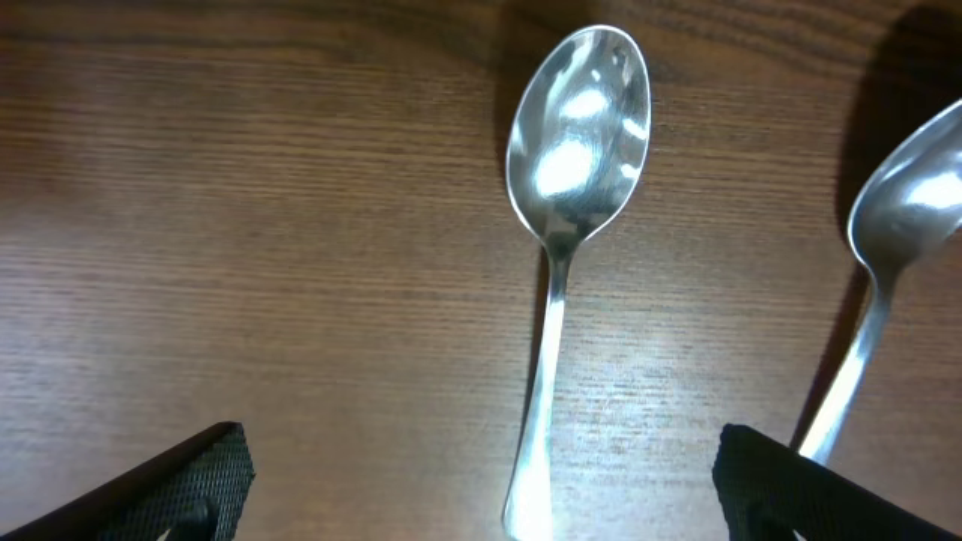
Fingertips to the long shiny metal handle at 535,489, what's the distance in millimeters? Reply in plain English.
The long shiny metal handle at 535,489 is located 116 mm from the end effector's fingertips.
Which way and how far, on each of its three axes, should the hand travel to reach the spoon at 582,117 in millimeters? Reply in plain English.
The fingertips will meet the spoon at 582,117 after a gripper-frame move of 27 mm right, 54 mm up and 61 mm forward.
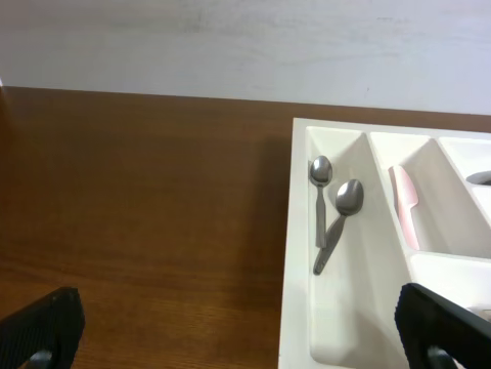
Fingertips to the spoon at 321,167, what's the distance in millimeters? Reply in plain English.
The spoon at 321,167 is located 331 mm from the end effector's fingertips.
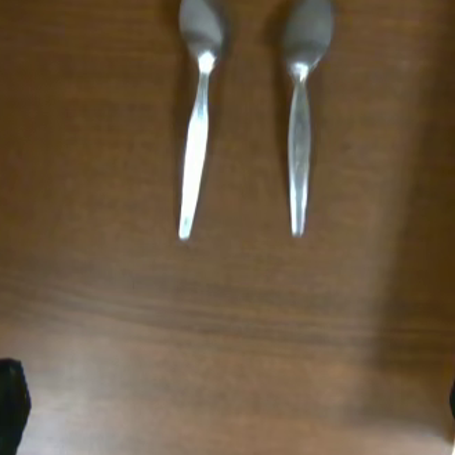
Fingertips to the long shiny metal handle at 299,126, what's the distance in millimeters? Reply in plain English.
The long shiny metal handle at 299,126 is located 176 mm from the end effector's fingertips.
